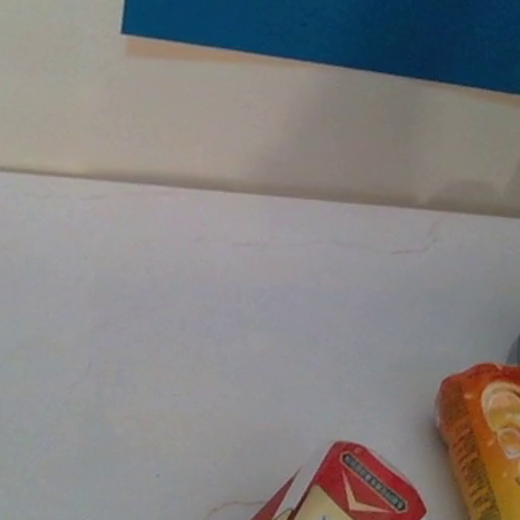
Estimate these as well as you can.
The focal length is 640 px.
How far are the fingers' ends from the orange juice bottle at (509, 472)? Reply in plain English.
Roughly 290 millimetres.
